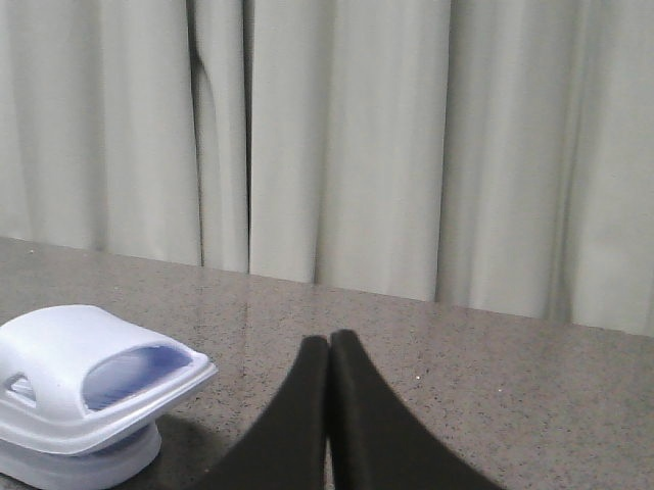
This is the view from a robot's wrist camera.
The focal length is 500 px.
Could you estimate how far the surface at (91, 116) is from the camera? 0.747 metres.
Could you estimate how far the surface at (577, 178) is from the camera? 0.614 metres.
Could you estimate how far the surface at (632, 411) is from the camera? 0.436 metres.
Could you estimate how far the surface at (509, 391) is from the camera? 0.454 metres.
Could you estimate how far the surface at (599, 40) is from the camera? 0.577 metres.
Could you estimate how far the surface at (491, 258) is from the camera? 0.636 metres.
